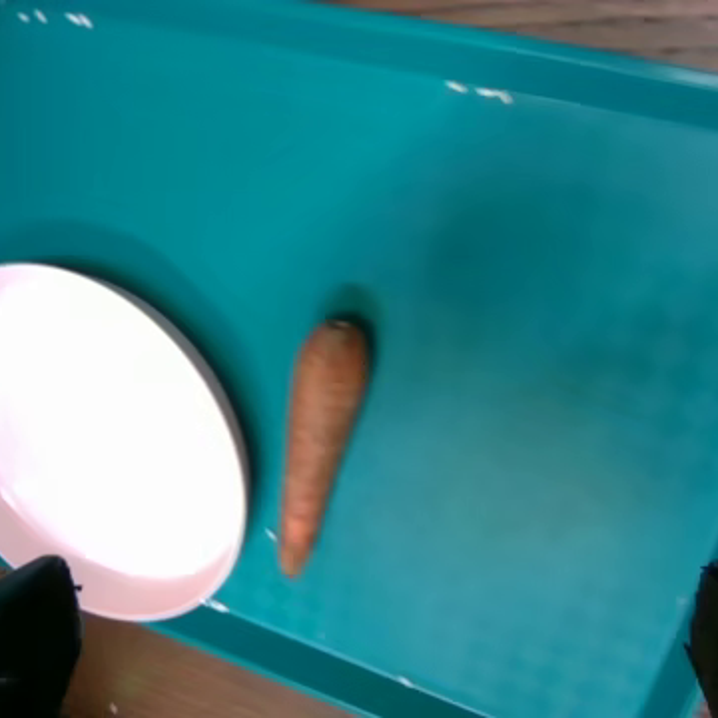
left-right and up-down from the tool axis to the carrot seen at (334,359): left: 0.019 m, down: 0.032 m
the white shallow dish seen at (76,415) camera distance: 0.322 m
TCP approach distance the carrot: 0.151 m
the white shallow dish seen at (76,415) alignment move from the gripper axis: left: 0.154 m, down: 0.090 m
